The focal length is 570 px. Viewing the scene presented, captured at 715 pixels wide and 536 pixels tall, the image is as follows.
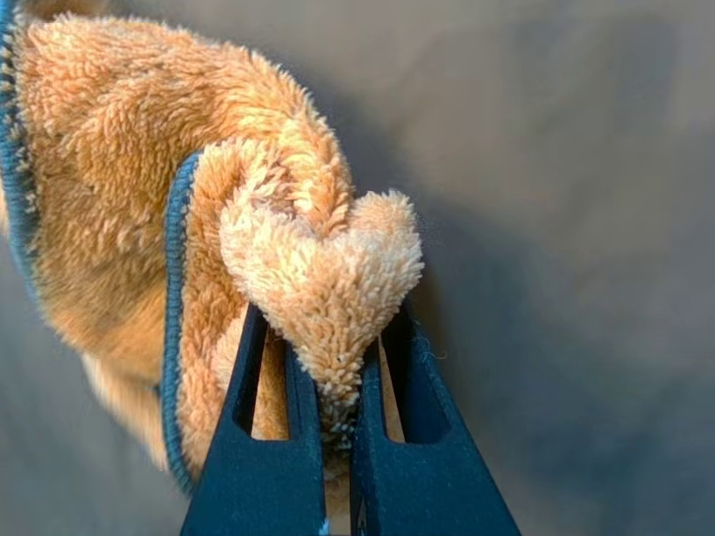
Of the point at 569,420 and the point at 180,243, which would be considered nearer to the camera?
the point at 180,243

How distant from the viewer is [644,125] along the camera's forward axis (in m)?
0.122

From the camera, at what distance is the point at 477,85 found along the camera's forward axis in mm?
128

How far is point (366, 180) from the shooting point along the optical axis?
14.9 cm

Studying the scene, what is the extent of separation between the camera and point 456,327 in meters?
0.163

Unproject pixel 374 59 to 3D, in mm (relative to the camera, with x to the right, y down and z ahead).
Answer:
(3, -47, 132)

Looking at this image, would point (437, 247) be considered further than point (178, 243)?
Yes

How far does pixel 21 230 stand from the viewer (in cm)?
13.0

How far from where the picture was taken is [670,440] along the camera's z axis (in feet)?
0.523

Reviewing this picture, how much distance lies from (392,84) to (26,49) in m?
0.084

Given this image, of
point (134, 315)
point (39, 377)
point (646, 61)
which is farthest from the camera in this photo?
point (39, 377)

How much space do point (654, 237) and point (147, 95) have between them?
4.52 inches

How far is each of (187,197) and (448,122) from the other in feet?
0.202

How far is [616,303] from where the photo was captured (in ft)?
0.472

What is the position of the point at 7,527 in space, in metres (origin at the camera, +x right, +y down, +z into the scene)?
(-0.267, 0.199, 0.393)

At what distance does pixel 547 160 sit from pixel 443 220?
1.10 inches

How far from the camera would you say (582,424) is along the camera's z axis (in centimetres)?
16.6

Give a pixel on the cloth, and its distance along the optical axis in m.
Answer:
(129,185), 0.126 m
